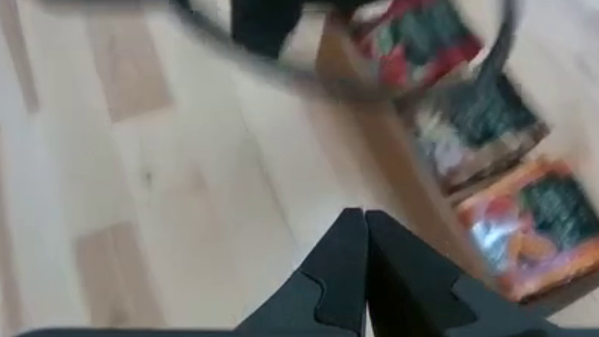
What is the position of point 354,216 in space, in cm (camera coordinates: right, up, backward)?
(1.2, -1.0, -10.4)

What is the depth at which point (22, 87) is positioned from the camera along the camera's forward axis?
0.360 m

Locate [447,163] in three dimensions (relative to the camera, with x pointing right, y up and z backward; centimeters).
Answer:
(9.7, 0.4, -32.0)

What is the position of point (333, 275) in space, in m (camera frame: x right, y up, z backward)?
(0.005, -0.016, -0.074)

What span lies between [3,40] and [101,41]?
0.232ft

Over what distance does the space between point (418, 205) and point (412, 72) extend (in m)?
0.094

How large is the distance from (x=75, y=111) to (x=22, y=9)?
0.109 m

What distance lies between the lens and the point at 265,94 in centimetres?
37.8

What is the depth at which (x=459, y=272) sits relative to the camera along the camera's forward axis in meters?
0.076

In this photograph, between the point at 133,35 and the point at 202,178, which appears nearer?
the point at 202,178

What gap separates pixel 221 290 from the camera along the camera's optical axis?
31.3 centimetres

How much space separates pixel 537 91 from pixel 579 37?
0.289 feet

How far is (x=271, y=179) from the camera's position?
0.349 m

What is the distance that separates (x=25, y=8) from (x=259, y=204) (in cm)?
24.9

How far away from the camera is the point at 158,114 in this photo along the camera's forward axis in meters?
0.362

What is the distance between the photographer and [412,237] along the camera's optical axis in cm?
9.1

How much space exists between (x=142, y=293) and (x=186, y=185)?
0.245 feet

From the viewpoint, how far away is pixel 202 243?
1.064ft

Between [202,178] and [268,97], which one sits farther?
[268,97]

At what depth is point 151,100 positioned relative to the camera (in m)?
0.366

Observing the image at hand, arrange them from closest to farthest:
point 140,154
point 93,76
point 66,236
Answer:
point 66,236 → point 140,154 → point 93,76

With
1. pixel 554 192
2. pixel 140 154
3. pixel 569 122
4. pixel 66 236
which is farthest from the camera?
pixel 569 122

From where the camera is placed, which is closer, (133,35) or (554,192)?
(554,192)
